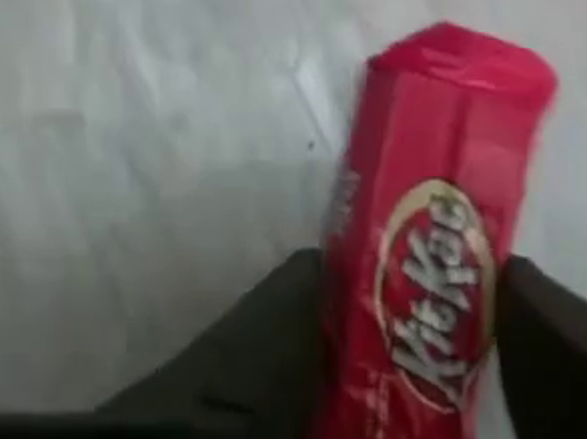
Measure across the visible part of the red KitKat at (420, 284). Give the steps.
True span ≈ 2.4 cm
Opposite edges: (328, 266), (493, 300)
Apparent span = √((493 − 328)² + (300 − 266)²) = 168 px
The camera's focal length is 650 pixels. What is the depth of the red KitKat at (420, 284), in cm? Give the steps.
Depth = focal length × true span / apparent span = 650 × 2.4 / 168 = 9.3 cm
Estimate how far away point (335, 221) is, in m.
0.10
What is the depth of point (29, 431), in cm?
3.5
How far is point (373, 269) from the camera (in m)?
0.09
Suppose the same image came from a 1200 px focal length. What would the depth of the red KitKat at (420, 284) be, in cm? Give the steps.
Depth = focal length × true span / apparent span = 1200 × 2.4 / 168 = 17.1 cm
